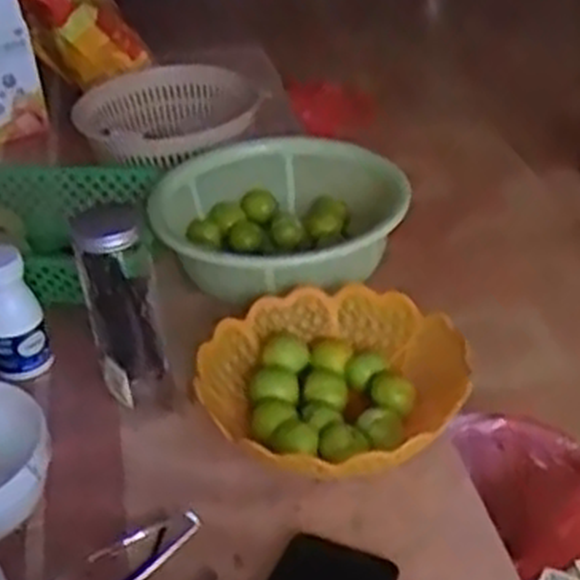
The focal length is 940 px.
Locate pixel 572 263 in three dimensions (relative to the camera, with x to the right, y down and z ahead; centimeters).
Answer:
(50.7, -4.7, 167.4)

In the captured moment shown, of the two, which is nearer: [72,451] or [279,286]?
[72,451]

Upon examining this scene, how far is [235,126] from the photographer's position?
1.02m

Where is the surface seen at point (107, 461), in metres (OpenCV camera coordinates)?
(-0.133, 0.126, 0.689)

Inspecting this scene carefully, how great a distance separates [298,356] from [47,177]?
1.274 feet

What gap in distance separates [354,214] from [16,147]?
52.8cm

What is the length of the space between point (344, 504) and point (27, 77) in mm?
725

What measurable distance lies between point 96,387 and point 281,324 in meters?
0.16

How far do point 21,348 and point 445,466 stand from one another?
35.5cm

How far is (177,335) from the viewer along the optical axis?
827 millimetres

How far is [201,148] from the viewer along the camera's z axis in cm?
99.9

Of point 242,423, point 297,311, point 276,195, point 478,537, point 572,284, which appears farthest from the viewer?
point 572,284

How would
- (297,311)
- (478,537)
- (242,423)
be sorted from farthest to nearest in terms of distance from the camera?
1. (297,311)
2. (242,423)
3. (478,537)

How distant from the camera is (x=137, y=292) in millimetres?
708

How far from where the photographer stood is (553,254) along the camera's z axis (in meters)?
1.69

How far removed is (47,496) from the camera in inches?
26.08

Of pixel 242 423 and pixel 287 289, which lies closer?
pixel 242 423

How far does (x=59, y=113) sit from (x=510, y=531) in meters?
0.81

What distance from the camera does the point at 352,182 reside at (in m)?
0.97

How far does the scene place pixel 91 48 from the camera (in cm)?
113.4

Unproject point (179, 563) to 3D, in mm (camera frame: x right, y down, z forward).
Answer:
(-73, 181, 619)

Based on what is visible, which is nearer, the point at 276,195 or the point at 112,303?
the point at 112,303

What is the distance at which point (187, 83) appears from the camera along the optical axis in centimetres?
111.9
